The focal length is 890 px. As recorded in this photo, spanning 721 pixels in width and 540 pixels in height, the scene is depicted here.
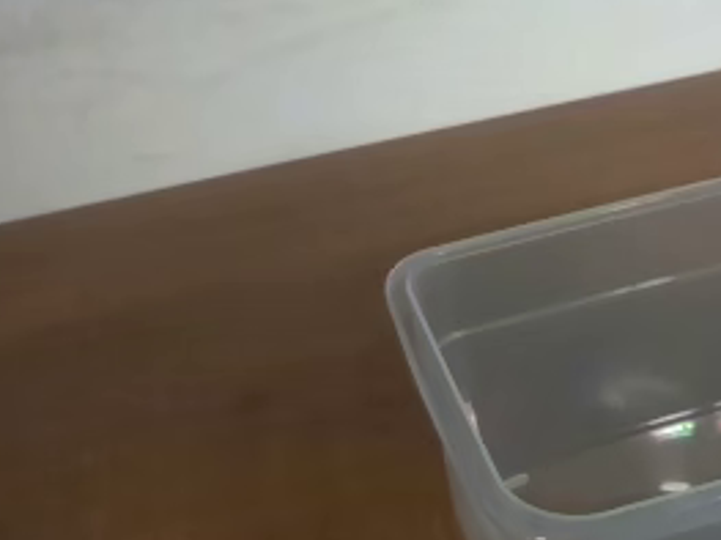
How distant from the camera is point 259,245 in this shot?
0.532m

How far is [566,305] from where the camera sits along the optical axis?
312 millimetres

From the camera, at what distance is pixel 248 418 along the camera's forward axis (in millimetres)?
398

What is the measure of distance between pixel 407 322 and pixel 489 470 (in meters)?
0.069

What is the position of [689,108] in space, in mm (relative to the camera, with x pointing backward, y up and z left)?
(-609, 113, -230)

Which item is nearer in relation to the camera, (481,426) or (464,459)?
(464,459)

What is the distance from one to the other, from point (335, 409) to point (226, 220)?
211mm

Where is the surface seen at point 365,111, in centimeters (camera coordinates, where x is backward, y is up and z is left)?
(-62.7, 11.3, -0.5)

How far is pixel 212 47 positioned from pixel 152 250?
14.3 centimetres

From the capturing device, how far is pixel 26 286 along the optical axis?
1.750 feet

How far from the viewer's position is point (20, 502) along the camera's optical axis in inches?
14.76

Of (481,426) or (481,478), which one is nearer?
(481,478)

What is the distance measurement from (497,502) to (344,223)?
349mm

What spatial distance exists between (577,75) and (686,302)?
1.169 ft

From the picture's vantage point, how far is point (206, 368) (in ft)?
1.430

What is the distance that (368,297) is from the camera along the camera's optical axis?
1.528 feet

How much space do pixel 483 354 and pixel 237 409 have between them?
0.138 meters

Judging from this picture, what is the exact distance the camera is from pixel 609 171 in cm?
54.6

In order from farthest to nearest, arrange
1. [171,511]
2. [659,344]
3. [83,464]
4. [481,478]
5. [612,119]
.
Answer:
[612,119] > [83,464] > [171,511] > [659,344] > [481,478]

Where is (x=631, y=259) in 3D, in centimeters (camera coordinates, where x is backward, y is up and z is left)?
(-30.8, 0.4, -9.5)

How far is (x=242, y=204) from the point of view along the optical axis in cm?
58.4

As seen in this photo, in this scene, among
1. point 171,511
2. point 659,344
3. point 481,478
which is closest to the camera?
point 481,478

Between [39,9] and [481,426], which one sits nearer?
[481,426]
